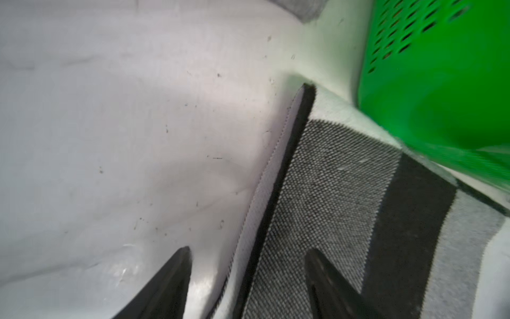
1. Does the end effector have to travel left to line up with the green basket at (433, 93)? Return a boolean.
false
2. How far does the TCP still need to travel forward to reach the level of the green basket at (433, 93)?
4.1cm
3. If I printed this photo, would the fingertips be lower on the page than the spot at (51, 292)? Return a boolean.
false
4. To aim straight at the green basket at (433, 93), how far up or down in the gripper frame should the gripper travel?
up by 7.3cm
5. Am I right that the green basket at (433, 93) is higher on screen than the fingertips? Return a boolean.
true
